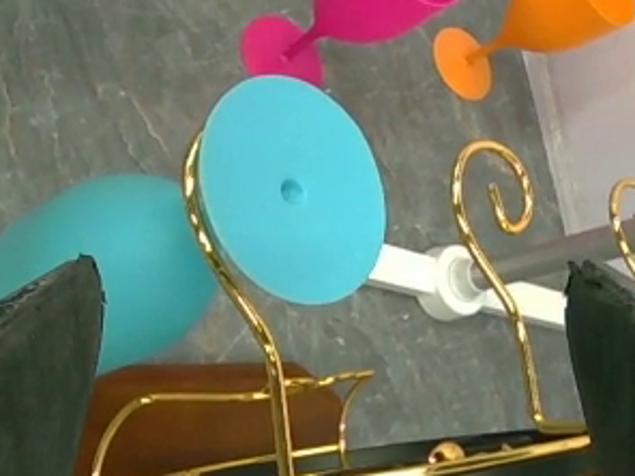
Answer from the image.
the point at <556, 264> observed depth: 58.3 cm.
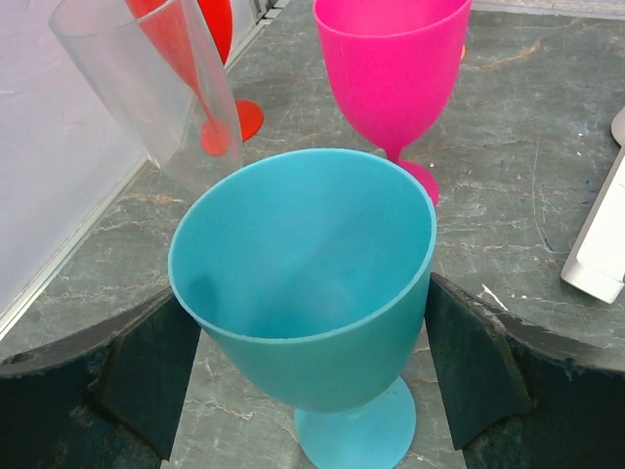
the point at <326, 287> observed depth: 17.4 cm.
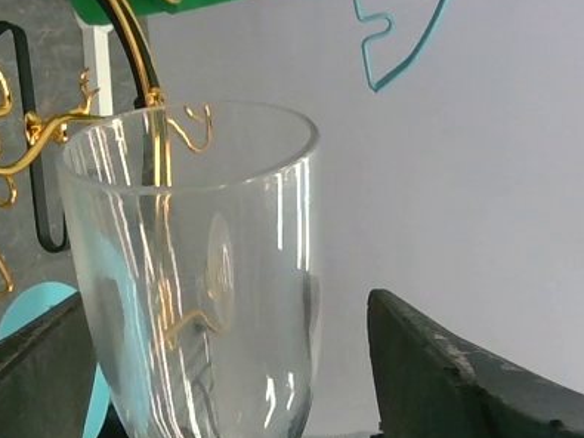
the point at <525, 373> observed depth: 9.3 cm.
